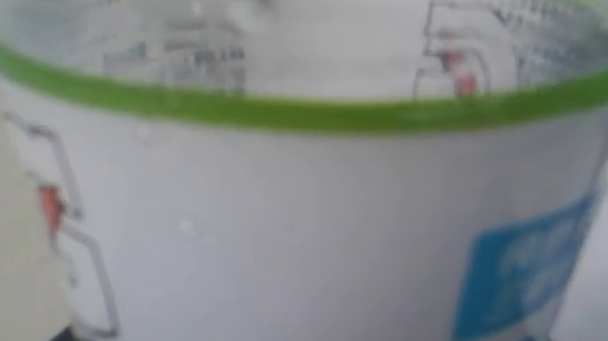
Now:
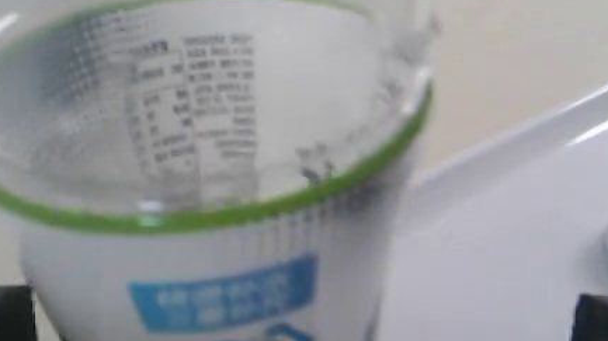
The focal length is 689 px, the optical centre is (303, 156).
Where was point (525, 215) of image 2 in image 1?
[595, 254]
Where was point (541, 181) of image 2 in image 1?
out of view
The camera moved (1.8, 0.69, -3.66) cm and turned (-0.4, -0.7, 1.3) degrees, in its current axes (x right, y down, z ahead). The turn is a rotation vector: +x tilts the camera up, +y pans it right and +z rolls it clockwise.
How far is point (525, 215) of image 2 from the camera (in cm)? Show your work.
Same point in image 1: (595, 254)
Lens distortion: small
With the camera's turn undone = (595, 254) rotated by (0.4, 0.7, -1.3) degrees = (607, 243)
Disparity in x = 607 − 525 = 82 px
Pixels from centre = 607 − 303 = 304 px
Depth = (focal length × move right − pixels from centre × move ahead) ÷ disparity = (689 × 1.8 − 304 × (-3.66)) ÷ 82 = (1240.2 − (-1112.64)) ÷ 82 = 2352.84 ÷ 82 = 28.7 cm
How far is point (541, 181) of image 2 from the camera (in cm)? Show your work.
Same point in image 1: out of view, so can't triangulate
Depth ≈ 30.7 cm
